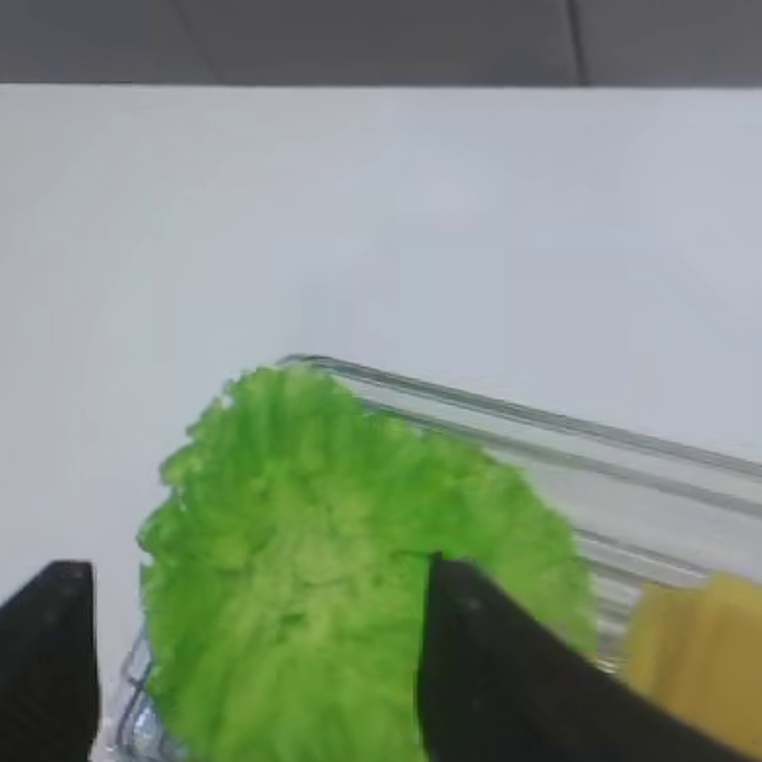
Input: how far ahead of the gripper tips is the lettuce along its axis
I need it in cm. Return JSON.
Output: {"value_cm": 14.3}
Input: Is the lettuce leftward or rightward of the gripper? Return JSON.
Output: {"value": "right"}
